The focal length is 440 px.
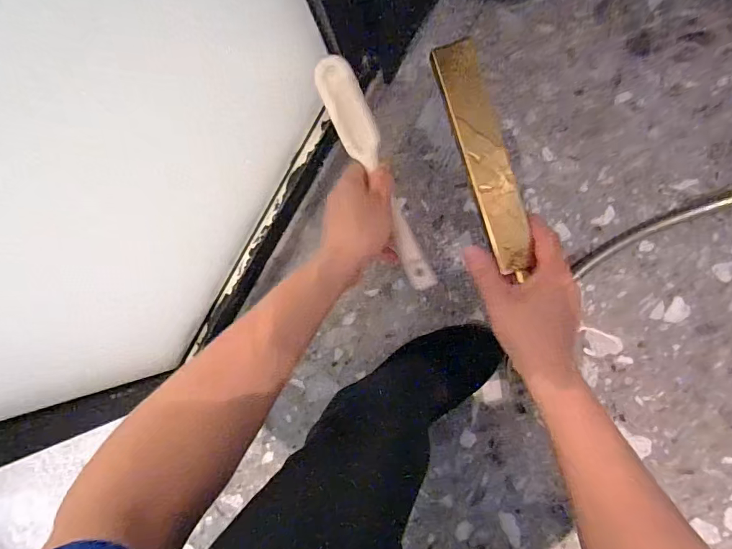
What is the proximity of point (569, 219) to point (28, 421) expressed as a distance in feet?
1.82

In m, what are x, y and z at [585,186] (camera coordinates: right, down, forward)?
(0.248, -0.096, 0.513)

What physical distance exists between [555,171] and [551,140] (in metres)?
0.04

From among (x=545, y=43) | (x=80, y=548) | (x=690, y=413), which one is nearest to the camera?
(x=80, y=548)

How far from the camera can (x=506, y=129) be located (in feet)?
1.74

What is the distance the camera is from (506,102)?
532mm

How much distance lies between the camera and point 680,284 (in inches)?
19.41

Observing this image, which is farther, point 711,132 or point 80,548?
point 711,132

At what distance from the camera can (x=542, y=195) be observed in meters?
0.52

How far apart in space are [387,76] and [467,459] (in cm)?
47.2

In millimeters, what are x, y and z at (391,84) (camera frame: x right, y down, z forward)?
(30, -225, 555)

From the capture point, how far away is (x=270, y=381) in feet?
0.96

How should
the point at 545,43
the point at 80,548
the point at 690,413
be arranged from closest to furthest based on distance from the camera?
the point at 80,548 → the point at 690,413 → the point at 545,43

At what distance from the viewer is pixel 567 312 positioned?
1.116 ft

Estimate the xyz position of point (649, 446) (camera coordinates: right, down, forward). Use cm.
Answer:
(32.4, 19.9, 48.9)

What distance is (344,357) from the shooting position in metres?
0.54

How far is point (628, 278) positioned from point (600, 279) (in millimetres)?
29

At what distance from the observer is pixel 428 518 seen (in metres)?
0.52

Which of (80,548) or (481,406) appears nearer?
(80,548)

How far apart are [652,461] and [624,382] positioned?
0.316 feet

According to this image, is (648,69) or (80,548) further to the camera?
(648,69)

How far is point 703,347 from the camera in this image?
485 mm

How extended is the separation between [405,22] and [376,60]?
0.167 ft
